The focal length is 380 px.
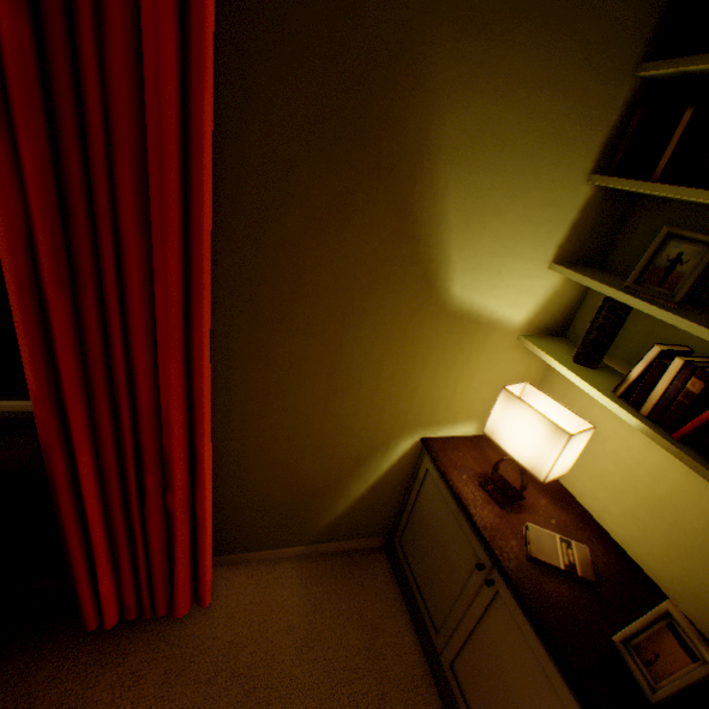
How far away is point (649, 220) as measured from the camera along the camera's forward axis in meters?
1.38

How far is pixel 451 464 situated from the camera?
162 centimetres

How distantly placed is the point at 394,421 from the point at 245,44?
1.33 meters

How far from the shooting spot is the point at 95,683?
1.36 m

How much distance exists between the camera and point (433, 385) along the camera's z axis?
5.30 feet

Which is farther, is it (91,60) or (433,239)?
(433,239)

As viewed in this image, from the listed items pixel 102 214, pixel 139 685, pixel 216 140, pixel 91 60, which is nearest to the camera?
pixel 91 60

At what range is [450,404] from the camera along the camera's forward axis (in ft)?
5.58

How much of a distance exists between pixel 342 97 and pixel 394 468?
146 centimetres

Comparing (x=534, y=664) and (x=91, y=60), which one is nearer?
(x=91, y=60)

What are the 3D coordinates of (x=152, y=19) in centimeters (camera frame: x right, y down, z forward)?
(-37, -62, 71)

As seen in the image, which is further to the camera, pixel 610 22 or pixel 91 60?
pixel 610 22

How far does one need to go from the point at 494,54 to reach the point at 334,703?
224 centimetres

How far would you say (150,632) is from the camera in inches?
60.0

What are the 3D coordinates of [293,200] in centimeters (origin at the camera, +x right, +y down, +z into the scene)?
(-18, -44, 111)

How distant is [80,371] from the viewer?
993 millimetres

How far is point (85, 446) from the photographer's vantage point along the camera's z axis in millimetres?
1074

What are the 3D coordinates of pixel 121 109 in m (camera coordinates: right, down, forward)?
(-0.46, -0.49, 0.76)

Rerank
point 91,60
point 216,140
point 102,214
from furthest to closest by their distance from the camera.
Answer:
point 216,140
point 102,214
point 91,60

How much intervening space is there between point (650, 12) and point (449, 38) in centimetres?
62

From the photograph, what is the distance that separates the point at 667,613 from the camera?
3.30 ft

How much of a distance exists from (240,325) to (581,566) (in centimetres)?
137

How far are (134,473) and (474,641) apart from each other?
1.32 metres
